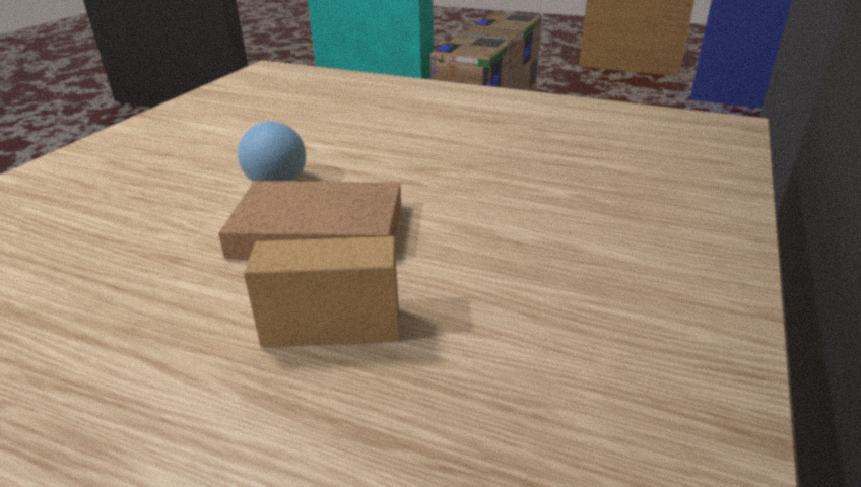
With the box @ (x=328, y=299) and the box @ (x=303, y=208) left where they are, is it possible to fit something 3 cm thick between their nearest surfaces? Yes
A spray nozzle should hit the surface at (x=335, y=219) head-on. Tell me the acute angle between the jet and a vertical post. Roughly 0°
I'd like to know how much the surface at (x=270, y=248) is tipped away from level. Roughly 0°
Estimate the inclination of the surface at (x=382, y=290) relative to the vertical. Roughly 0°
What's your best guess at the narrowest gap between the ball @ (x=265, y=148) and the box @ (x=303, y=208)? Roughly 1 cm
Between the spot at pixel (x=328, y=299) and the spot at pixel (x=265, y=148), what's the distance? Roughly 24 cm
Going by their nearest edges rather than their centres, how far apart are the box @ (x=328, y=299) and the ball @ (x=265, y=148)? Roughly 18 cm
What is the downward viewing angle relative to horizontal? Roughly 33°
